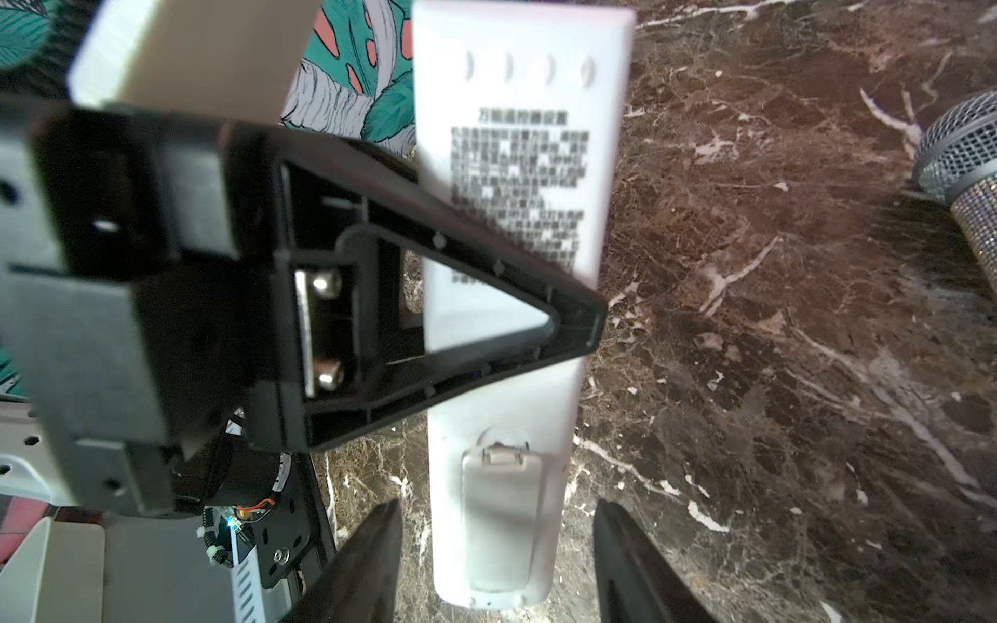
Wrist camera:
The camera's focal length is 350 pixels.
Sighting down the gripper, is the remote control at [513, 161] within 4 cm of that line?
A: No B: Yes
A: No
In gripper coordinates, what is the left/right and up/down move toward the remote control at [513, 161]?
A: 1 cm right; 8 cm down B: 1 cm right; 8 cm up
B: 1 cm right; 8 cm up
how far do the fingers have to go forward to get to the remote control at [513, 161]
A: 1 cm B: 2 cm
B: 2 cm
